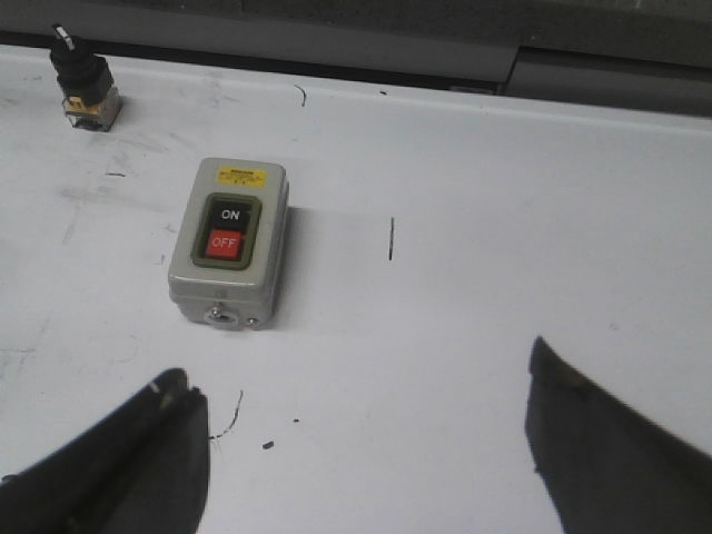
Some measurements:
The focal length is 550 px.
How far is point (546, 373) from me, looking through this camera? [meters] 0.104
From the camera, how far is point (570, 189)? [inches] 16.9
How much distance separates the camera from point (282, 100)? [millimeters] 464
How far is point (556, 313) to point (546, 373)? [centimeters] 28.1
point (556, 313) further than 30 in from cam no
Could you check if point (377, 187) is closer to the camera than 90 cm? yes
